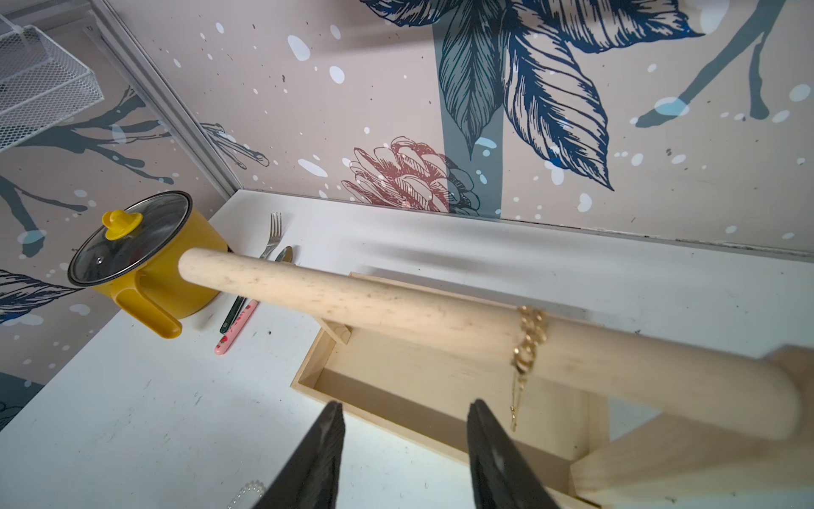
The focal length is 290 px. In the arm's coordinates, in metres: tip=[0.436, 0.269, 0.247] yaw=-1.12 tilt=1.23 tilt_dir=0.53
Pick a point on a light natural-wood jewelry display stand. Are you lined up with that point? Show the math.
Light natural-wood jewelry display stand: pixel (702, 457)
Where the gripper would land if lowered straight down: (459, 494)
Error right in the picture: about 0.094 m
Error up in the picture: about -0.009 m (measured in the arm's xy plane; from this camera angle, the point appears above the landing spot)
Picture right, in the arm's axes = (cos(yaw), sin(yaw)) = (cos(-1.12), sin(-1.12)) = (0.436, -0.900)
Picture up, in the arm's axes = (-sin(yaw), cos(yaw)) = (0.900, 0.436)
Move = error right * picture right + error up * picture up = 0.094 * (0.436, -0.900) + (-0.009) * (0.900, 0.436) = (0.033, -0.089) m
New position = tip + move = (0.436, 0.269) + (0.033, -0.089) = (0.469, 0.180) m
Distance to move = sqrt(0.033^2 + (-0.089)^2) = 0.095 m
Lined up (within 0.02 m)? 0.095 >= 0.02, so no
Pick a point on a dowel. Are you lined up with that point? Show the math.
Dowel: pixel (736, 393)
Where the gripper would land if lowered straight down: (459, 494)
Error right in the picture: about 0.085 m
Error up in the picture: about -0.004 m
Picture right, in the arm's axes = (cos(yaw), sin(yaw)) = (cos(-1.12), sin(-1.12)) = (0.436, -0.900)
Picture up, in the arm's axes = (-sin(yaw), cos(yaw)) = (0.900, 0.436)
Move = error right * picture right + error up * picture up = 0.085 * (0.436, -0.900) + (-0.004) * (0.900, 0.436) = (0.033, -0.078) m
New position = tip + move = (0.436, 0.269) + (0.033, -0.078) = (0.469, 0.191) m
Distance to move = sqrt(0.033^2 + (-0.078)^2) = 0.085 m
Lined up (within 0.02 m)? 0.085 >= 0.02, so no
